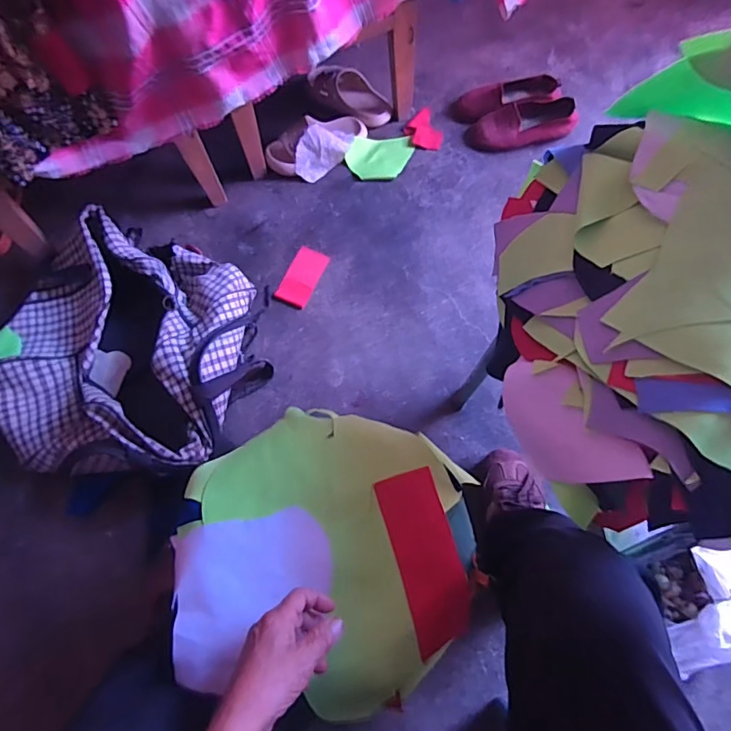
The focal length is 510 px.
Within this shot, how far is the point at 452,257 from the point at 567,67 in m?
0.574

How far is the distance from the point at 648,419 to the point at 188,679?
0.476 meters

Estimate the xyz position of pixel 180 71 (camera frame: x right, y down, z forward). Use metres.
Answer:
(-0.255, -0.404, 0.701)

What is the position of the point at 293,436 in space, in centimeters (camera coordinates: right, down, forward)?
(-8.2, 8.0, 58.1)

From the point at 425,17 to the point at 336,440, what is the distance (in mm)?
1106

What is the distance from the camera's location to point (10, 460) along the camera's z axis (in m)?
0.774

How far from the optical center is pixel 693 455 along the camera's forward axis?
37.7 cm

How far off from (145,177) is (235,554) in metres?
0.866

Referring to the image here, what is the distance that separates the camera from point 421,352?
911 mm

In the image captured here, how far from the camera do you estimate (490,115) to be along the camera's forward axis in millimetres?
1044

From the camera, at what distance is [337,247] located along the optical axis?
99.0cm

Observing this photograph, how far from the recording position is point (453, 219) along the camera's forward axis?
3.305 ft

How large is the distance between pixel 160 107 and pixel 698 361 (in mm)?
751

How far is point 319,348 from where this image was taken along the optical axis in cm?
91.2

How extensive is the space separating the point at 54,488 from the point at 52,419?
0.111m

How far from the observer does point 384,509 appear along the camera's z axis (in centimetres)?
54.2

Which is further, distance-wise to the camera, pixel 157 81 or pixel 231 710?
pixel 157 81

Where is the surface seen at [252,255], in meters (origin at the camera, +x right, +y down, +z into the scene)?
(-0.217, -0.210, 0.976)

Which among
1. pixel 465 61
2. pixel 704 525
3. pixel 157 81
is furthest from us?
pixel 465 61

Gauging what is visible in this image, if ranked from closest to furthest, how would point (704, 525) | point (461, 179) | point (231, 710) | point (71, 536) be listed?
point (231, 710) → point (704, 525) → point (71, 536) → point (461, 179)

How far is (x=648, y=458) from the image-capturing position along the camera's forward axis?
38.2 cm

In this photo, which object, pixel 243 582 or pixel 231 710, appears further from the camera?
pixel 243 582

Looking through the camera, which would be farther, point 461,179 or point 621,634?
point 461,179
